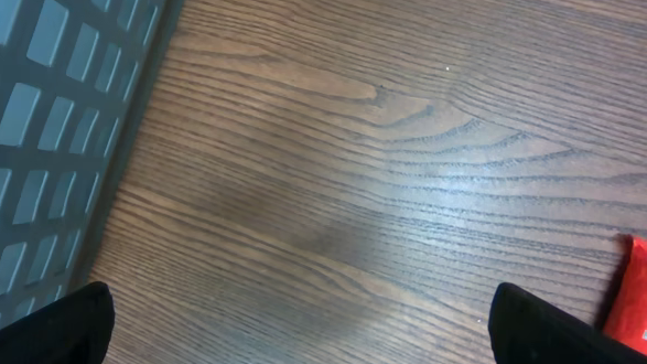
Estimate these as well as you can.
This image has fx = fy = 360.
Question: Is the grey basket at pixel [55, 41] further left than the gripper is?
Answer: Yes.

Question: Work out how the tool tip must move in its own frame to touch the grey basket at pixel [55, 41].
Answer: 9.9 cm left / 5.8 cm up / 8.5 cm forward.

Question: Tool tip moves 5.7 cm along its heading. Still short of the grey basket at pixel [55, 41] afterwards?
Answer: Yes.

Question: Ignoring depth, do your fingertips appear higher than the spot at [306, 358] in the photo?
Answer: Yes.

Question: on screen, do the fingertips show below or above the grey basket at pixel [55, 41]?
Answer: Below.

